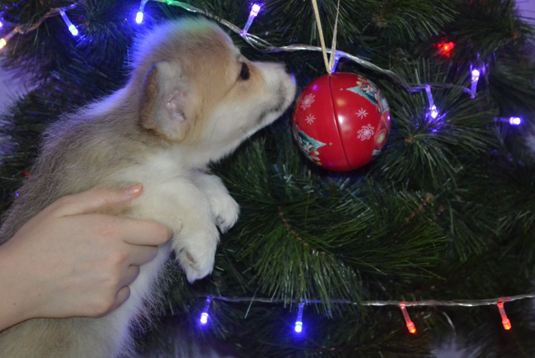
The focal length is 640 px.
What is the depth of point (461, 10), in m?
0.530
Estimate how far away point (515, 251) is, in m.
0.559
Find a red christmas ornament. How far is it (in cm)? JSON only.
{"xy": [341, 120], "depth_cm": 47.7}
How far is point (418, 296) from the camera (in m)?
0.554
